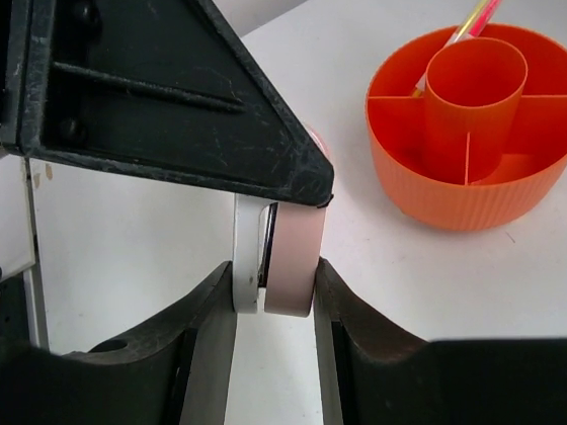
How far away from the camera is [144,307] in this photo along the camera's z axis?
385 mm

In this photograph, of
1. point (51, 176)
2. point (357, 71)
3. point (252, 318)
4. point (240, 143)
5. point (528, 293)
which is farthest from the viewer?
point (51, 176)

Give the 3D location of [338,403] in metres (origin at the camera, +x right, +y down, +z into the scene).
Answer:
(0.009, 0.031, 0.063)

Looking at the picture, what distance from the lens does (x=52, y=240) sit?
1.508 feet

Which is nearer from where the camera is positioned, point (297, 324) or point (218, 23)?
point (218, 23)

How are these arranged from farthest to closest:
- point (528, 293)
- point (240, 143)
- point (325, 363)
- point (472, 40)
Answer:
1. point (528, 293)
2. point (472, 40)
3. point (240, 143)
4. point (325, 363)

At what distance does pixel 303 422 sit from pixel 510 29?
33.7 cm

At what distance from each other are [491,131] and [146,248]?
1.091 ft

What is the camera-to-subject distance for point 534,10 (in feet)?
1.36

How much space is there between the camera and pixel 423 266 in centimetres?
32.8

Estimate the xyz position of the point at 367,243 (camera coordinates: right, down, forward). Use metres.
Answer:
(0.073, 0.027, 0.351)

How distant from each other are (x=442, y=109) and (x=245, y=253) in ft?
0.64

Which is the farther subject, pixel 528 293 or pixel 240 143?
pixel 528 293

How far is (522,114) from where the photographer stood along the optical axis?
27.5cm

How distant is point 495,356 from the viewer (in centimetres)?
3.2

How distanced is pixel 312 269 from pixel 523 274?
248 mm

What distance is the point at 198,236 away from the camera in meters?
0.40

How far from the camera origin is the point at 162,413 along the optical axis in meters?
0.06

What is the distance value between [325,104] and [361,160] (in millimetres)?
86

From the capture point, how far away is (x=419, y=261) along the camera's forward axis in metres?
0.33

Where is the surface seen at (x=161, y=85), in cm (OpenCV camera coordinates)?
(-3.3, -3.4, 10.8)

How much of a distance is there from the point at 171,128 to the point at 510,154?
0.29 meters

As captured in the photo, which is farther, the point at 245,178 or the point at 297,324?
the point at 297,324
